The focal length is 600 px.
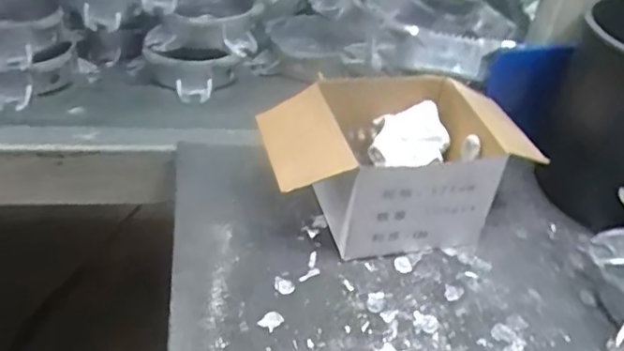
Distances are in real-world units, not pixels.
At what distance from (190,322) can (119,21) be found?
0.48m

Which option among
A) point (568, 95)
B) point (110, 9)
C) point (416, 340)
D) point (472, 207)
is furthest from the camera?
point (110, 9)

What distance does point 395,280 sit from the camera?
19.92 inches

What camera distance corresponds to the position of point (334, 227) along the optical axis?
21.60 inches

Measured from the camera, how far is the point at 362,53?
769 millimetres

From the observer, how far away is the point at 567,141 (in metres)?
0.58

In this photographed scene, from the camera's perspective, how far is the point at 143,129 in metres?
0.69

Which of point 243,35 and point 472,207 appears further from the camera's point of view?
point 243,35

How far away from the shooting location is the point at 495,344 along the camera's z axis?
0.46 metres

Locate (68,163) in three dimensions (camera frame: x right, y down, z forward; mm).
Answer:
(-258, -12, 634)

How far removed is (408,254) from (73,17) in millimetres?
581

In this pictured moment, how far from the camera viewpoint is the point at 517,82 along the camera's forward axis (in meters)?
0.61

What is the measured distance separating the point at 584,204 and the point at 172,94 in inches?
19.29

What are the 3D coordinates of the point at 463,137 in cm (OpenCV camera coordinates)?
(13.9, -3.5, 55.1)

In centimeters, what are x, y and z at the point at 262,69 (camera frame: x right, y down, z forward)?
(-6.6, -14.2, 80.7)

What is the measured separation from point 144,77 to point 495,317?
52.7 centimetres

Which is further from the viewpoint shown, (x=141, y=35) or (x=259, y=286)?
(x=141, y=35)

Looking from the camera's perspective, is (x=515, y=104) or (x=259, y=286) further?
(x=515, y=104)

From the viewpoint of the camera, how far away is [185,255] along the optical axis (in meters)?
0.51

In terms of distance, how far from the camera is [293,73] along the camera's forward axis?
799 mm

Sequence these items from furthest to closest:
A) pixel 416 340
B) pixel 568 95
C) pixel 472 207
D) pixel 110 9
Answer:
1. pixel 110 9
2. pixel 568 95
3. pixel 472 207
4. pixel 416 340

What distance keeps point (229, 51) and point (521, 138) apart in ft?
1.26

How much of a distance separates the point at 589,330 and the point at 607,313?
1.03 inches
